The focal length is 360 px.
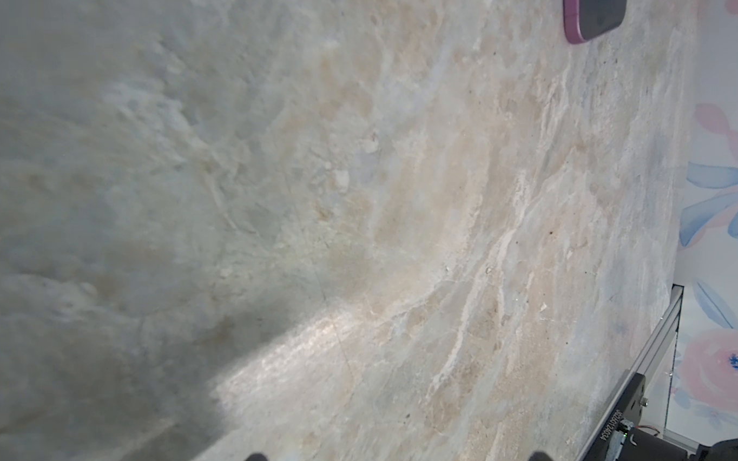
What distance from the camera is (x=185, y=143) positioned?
0.093 meters

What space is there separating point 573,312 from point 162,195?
27.2 cm

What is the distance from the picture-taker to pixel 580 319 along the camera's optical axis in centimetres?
27.1

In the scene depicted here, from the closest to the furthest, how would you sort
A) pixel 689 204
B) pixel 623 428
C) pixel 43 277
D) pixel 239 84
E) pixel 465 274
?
pixel 43 277 → pixel 239 84 → pixel 465 274 → pixel 623 428 → pixel 689 204

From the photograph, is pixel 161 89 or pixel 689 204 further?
pixel 689 204

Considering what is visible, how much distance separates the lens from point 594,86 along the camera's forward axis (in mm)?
232

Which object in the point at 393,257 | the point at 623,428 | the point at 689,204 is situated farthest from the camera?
the point at 689,204

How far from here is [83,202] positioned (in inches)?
3.24

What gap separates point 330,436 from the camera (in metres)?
0.129

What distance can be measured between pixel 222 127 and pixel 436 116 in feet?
0.267

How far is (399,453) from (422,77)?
14.6 cm

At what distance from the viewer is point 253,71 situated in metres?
0.101

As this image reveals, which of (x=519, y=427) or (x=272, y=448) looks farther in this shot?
(x=519, y=427)

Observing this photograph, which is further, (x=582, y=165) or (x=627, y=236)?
(x=627, y=236)

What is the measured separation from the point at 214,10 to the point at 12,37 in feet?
0.124

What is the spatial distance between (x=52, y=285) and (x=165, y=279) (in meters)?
0.020

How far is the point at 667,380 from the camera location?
0.554 m

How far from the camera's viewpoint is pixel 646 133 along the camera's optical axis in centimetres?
31.3

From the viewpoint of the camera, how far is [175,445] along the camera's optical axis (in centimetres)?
9.7

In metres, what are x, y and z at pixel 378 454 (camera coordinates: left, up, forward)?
(-0.004, -0.088, 0.145)

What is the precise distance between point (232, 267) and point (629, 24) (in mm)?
307

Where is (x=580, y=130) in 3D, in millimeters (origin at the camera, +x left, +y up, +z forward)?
(-136, 59, 228)

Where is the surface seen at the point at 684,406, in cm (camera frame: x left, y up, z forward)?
(-55.4, -28.7, 56.8)
